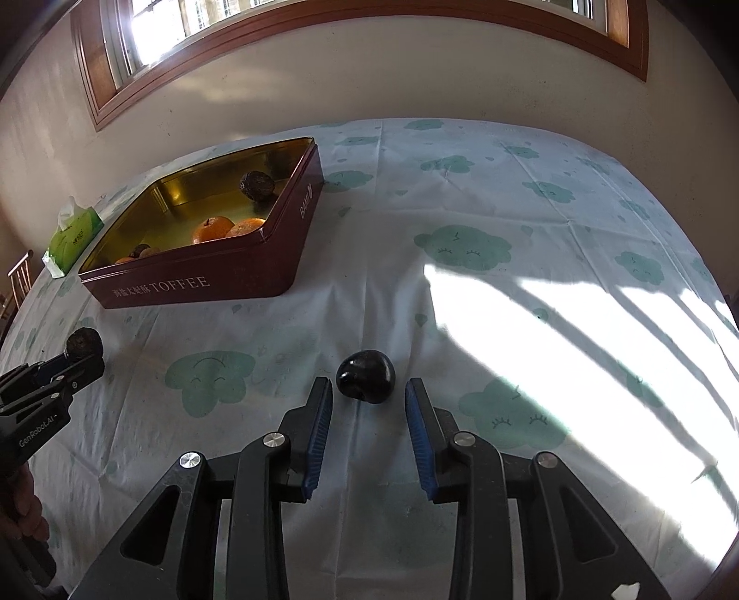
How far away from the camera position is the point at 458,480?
61mm

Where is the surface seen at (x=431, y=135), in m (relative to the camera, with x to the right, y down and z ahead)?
(0.093, -0.260, 0.349)

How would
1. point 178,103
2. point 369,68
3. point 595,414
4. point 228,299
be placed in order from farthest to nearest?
point 178,103, point 369,68, point 228,299, point 595,414

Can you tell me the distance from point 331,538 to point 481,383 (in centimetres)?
10.5

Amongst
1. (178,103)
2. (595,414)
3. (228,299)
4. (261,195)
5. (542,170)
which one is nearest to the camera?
(595,414)

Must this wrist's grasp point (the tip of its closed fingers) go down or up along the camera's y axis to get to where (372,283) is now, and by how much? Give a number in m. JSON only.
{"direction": "up", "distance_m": 0.055}

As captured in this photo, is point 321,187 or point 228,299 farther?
point 321,187

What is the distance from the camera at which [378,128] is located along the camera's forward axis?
38.3cm

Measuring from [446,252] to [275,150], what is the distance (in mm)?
215

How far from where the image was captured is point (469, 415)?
125 millimetres

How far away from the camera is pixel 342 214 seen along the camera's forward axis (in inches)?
9.07

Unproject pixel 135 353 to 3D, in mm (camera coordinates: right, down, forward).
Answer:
(-180, 31, 165)

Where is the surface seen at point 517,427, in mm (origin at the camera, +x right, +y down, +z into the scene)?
(74, 56, 118)

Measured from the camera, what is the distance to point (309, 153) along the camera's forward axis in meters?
0.221

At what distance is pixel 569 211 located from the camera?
221 mm

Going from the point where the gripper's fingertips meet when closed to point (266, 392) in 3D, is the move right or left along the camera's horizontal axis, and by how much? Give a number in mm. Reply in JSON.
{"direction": "left", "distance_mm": 55}

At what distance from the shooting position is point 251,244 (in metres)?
0.152

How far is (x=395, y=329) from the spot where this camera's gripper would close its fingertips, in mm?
42

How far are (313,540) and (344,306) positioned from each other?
130mm

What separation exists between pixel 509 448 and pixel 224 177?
0.371 metres

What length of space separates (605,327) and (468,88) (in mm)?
546

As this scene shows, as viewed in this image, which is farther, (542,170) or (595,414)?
(542,170)

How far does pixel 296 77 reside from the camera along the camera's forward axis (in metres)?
0.437

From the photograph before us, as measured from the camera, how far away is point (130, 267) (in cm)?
15.9

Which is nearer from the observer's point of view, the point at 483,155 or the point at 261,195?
the point at 261,195

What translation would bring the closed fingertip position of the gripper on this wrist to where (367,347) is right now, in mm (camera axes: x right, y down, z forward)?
(-1, -18, 24)

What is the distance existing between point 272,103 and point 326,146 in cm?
31.3
